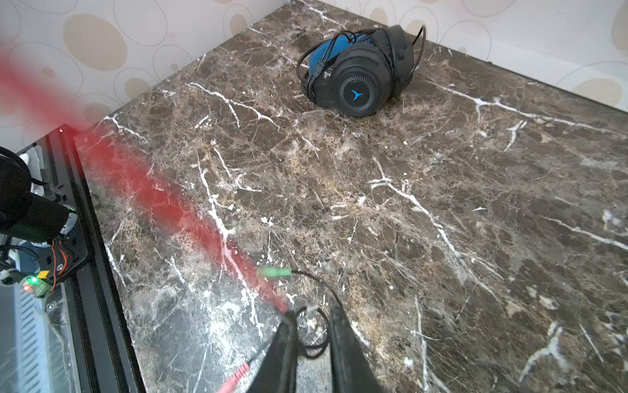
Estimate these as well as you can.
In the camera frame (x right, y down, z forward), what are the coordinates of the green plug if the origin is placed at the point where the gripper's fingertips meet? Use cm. (-5.8, 4.8, 20.0)
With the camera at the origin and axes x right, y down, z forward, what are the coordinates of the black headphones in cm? (7.2, -17.4, 31.9)
